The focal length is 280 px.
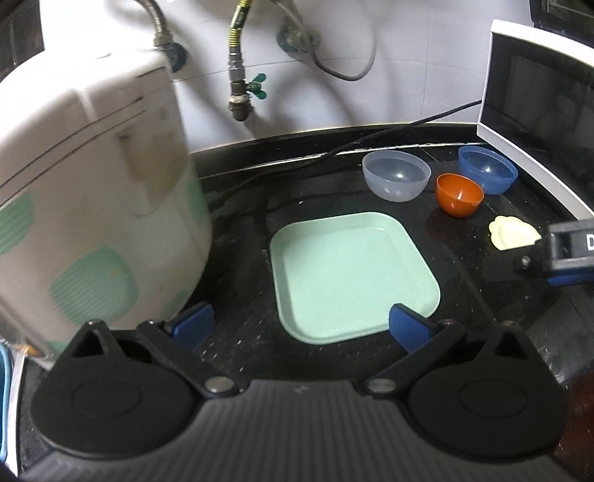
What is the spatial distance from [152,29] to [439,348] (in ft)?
1.414

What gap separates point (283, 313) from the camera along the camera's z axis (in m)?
0.225

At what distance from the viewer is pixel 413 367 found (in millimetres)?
66

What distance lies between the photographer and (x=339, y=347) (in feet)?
0.666

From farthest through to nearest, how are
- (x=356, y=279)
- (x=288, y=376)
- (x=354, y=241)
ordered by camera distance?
1. (x=354, y=241)
2. (x=356, y=279)
3. (x=288, y=376)

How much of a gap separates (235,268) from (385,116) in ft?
1.178

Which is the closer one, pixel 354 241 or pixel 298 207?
pixel 354 241

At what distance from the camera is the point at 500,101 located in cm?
35.0

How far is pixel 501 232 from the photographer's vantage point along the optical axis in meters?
0.279

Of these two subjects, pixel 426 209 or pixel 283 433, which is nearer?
pixel 283 433

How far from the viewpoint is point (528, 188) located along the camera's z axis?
1.173 ft

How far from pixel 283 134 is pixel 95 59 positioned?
13.12 inches

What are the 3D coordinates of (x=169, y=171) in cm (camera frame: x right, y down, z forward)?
(-8.6, -4.3, 16.5)

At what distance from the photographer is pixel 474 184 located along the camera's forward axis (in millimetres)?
303

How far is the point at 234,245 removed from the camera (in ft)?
0.955

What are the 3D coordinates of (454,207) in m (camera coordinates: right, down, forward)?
(0.181, -0.035, 0.288)

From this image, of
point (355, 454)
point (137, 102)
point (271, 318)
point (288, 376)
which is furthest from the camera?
point (271, 318)

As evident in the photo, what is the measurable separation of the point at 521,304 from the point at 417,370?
0.787ft

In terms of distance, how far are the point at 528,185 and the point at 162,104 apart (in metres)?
0.531

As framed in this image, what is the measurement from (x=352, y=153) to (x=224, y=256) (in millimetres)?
273

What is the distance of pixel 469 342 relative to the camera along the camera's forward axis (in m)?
0.079

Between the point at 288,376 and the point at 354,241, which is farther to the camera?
the point at 354,241

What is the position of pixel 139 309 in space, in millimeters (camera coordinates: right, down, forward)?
(-109, 49, 161)
